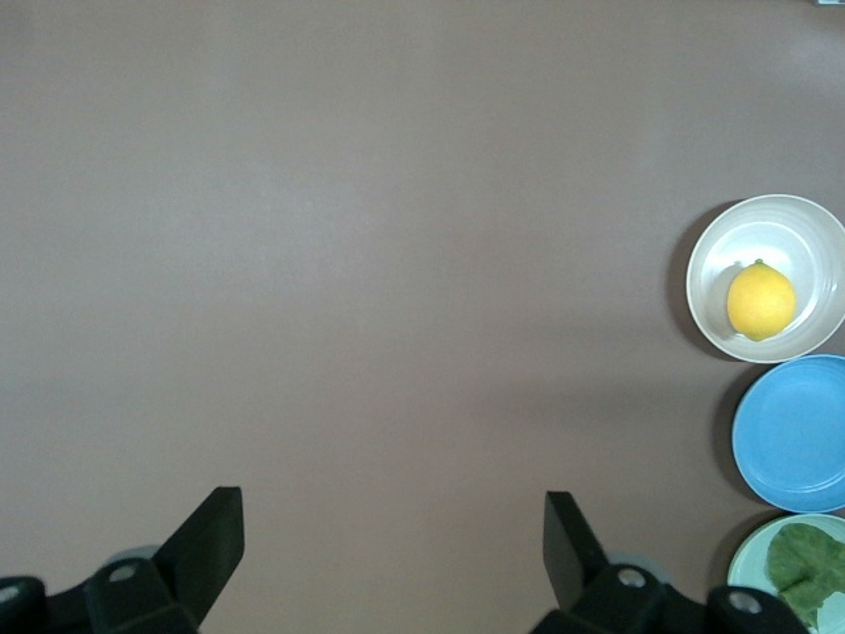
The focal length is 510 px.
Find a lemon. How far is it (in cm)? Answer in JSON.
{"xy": [761, 293], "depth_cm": 56.2}
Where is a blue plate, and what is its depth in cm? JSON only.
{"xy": [790, 415], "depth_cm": 63.4}
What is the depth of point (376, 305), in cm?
63.4
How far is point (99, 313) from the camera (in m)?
0.64
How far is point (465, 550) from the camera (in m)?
0.66
